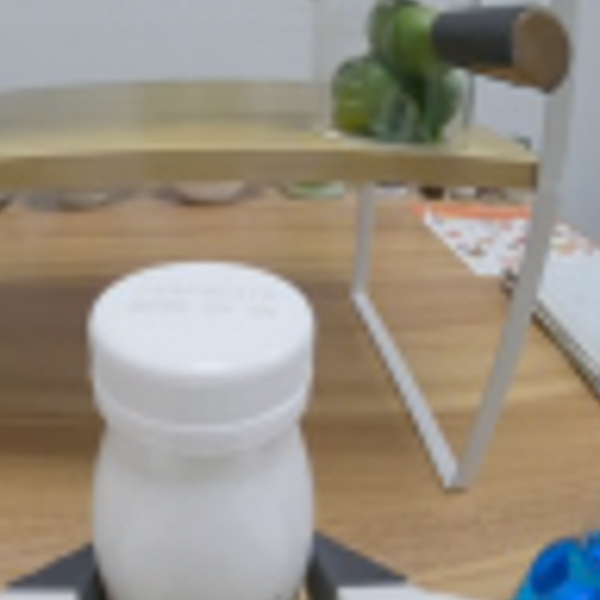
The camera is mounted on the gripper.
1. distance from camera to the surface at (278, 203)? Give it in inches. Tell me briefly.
The camera is separated from the surface at (278, 203) by 24.2 inches.
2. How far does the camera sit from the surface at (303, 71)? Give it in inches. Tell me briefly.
In this image, the depth of the surface at (303, 71) is roughly 74.1 inches.
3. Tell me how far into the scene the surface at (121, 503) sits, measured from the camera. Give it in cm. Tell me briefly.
Along the camera's viewing axis, the surface at (121, 503) is 8.9 centimeters out.
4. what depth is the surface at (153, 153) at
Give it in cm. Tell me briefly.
In this image, the depth of the surface at (153, 153) is roughly 15.0 centimeters.
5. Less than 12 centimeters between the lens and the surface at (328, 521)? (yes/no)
no
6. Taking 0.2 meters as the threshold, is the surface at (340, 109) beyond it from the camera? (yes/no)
no
